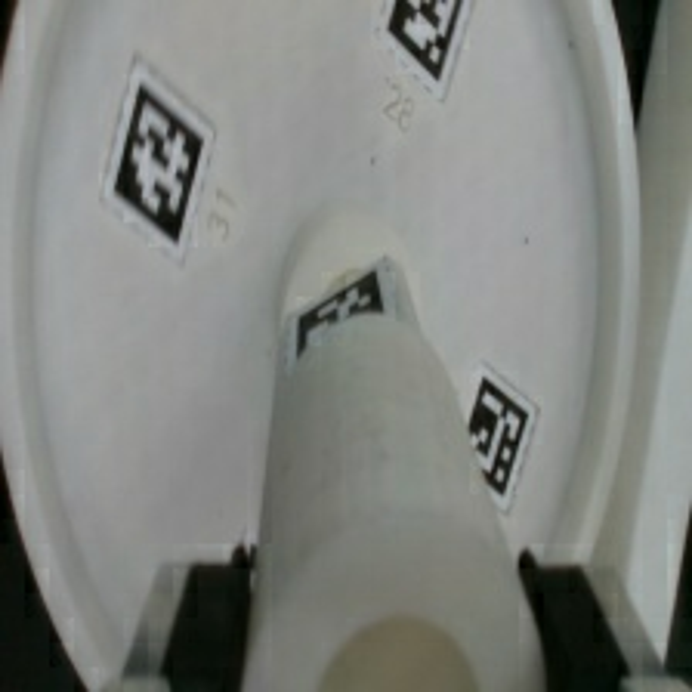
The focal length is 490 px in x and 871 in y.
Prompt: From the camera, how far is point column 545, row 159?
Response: Approximately 169 millimeters

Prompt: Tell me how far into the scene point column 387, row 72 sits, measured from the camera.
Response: Approximately 157 millimeters

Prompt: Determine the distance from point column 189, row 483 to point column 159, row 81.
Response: Approximately 71 millimeters

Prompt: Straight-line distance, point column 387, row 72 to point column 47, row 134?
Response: Approximately 101 millimeters

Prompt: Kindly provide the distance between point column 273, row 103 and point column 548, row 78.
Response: Approximately 93 millimeters

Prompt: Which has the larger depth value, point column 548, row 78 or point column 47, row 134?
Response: Point column 548, row 78

